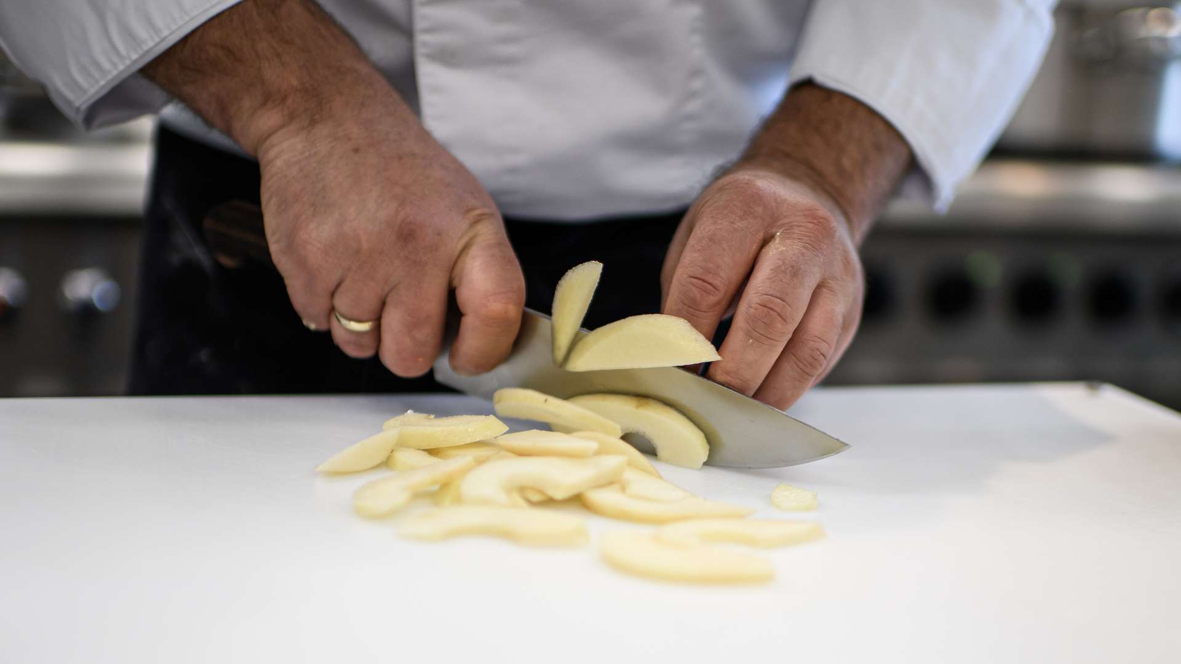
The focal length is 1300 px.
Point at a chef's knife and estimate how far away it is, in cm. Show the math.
Pixel: (535, 367)
Opposite edges: (205, 230), (823, 457)
Size in pixels = √((823 - 205)² + (457 - 230)²) = 658 px
Physical size ≈ 31.0 cm
Distance from the camera = focal length × physical size / size in pixels = 1300 × 31.0 / 658 = 61.2 cm
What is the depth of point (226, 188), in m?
0.783
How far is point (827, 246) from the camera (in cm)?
62.4
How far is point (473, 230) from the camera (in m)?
0.616
